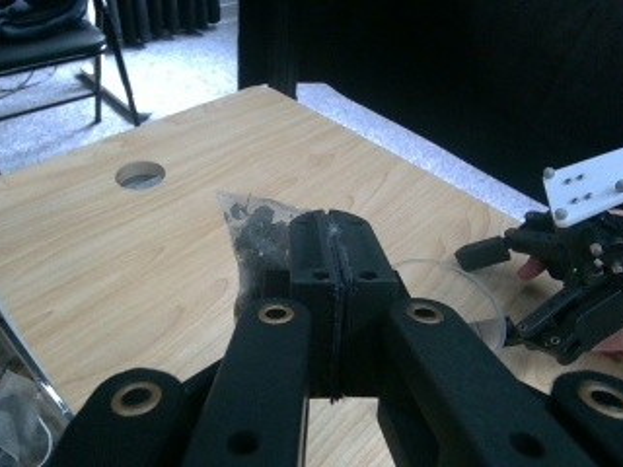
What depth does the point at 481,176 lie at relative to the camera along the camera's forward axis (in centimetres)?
149.2

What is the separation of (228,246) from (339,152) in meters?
0.196

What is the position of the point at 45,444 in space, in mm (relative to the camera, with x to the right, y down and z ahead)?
(-109, 87, 166)

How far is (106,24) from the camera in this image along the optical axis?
1.245m

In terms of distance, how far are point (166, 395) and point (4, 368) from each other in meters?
0.164

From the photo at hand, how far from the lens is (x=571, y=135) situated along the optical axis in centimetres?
108.7

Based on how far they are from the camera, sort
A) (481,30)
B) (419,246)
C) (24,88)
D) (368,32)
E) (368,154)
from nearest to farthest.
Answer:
(419,246)
(368,154)
(481,30)
(368,32)
(24,88)

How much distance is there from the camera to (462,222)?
1.428ft

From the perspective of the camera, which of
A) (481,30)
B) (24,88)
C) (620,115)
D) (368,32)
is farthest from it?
(24,88)

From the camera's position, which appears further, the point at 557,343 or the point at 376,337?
the point at 557,343

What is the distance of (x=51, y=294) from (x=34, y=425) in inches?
6.95

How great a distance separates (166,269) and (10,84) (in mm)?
1805

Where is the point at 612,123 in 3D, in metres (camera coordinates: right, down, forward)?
(0.691, -0.254, 1.010)

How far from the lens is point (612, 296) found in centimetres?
27.1

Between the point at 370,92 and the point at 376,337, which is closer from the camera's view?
the point at 376,337

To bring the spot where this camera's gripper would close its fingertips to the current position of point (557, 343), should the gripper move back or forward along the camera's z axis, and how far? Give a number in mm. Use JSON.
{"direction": "forward", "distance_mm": 159}

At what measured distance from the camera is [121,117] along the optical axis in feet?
5.076

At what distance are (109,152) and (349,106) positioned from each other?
1.432 meters

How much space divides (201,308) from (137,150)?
0.228 metres

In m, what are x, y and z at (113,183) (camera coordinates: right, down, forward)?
(-0.197, -0.050, 0.410)

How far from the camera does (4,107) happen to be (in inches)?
59.12

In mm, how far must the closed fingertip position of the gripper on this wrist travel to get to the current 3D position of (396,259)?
281

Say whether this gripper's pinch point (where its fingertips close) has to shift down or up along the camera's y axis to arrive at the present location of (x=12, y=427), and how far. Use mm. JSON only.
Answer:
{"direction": "down", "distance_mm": 67}

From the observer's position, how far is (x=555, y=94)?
3.527 feet

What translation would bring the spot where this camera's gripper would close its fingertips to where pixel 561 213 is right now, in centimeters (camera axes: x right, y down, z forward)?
(14.9, -2.0, 15.2)

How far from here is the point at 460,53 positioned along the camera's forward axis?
1.216 meters

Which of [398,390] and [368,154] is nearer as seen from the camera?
[398,390]
